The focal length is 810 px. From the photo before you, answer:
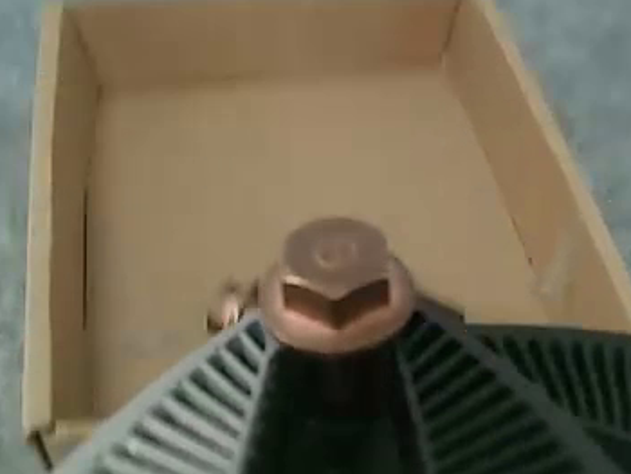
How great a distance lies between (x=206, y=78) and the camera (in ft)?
1.009

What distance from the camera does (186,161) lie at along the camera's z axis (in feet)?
0.948

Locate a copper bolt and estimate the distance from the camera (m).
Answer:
(334,280), 0.116 m

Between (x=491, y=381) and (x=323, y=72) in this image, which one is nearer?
(x=491, y=381)

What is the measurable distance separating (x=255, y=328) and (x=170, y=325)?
0.134 meters

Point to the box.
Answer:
(64,114)

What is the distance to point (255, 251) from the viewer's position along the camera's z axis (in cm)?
26.5

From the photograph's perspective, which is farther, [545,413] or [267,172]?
[267,172]

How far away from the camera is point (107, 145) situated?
292 mm

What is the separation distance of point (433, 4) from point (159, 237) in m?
0.132

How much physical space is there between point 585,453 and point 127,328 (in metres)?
0.180

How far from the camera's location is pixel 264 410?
104 millimetres

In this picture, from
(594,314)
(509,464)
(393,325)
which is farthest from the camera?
(594,314)

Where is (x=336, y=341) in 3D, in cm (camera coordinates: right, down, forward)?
(0.3, 1.5, 11.7)

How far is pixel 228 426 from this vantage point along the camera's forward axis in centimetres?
10.1

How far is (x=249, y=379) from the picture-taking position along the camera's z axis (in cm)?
11.0

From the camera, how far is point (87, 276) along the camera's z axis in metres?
0.257

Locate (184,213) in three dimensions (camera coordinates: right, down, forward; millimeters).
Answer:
(-43, -8, 276)
